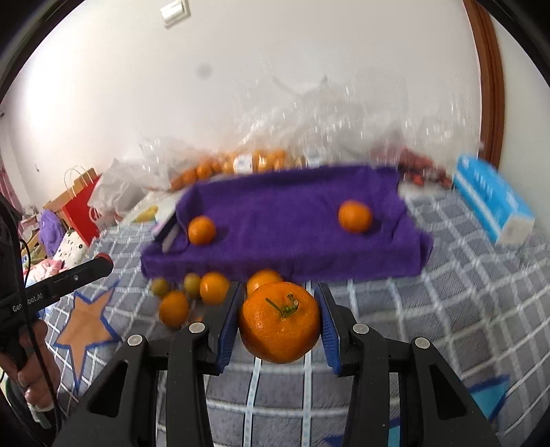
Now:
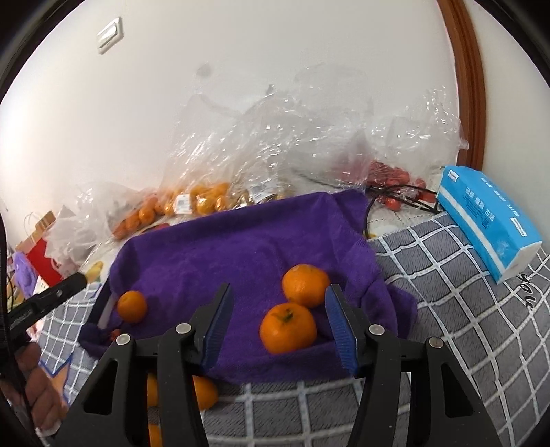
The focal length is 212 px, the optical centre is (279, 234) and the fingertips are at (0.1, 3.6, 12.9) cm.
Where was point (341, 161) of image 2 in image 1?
[380, 144]
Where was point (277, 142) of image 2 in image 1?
[332, 122]
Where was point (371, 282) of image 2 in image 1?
[402, 217]
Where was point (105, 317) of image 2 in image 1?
[168, 242]
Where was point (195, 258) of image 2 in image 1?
[260, 200]
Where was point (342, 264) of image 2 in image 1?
[380, 208]
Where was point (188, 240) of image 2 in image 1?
[252, 189]
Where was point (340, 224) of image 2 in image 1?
[379, 181]
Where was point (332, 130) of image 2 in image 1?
[376, 119]
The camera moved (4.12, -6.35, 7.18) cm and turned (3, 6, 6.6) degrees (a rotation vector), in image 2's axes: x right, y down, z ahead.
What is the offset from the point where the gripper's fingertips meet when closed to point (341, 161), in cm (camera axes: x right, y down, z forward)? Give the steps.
Same point in image 1: (380, 144)
Lens distortion: too large to triangulate
Estimated depth ≈ 27.1 cm
Right of the camera ≈ 8.6 cm
Down from the camera ≈ -10.0 cm
Offset = (right, down, depth) - fingertips = (8.6, -10.0, 27.1) - (0.1, 3.6, 12.9) = (8.5, -13.6, 14.2) cm
If I closed now, would that point be between the fingertips? no
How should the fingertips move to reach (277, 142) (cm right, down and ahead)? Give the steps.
Same point in image 1: (332, 122)
Lens distortion: too large to triangulate
Estimated depth ≈ 28.6 cm
Right of the camera ≈ -0.2 cm
Down from the camera ≈ -13.3 cm
Offset = (right, down, depth) - fingertips = (-0.2, -13.3, 28.6) - (0.1, 3.6, 12.9) = (-0.3, -16.9, 15.7) cm
If I closed now, would that point be between the fingertips? no
